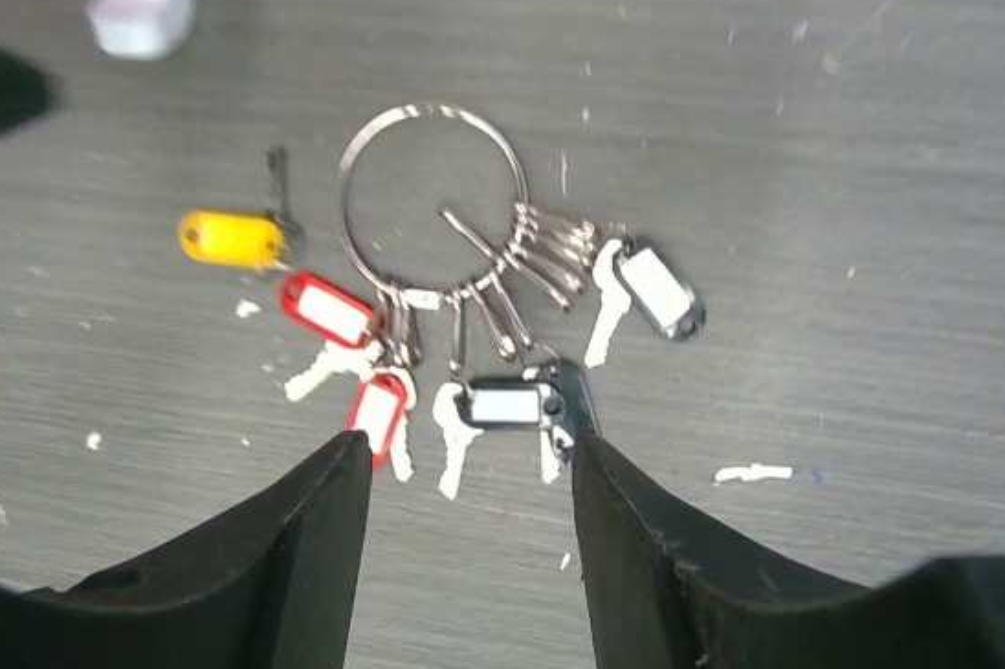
Input: Suppose the robot is aiming for the small key at column 613, row 297 but is positioned above the yellow-tagged key at column 222, row 239 by mistake. To fix this, should it move right or left?
Output: right
Input: Which direction, right or left as seen in the image, should the small key at column 613, row 297 be nudged to get it closer to the yellow-tagged key at column 222, row 239?
Output: left
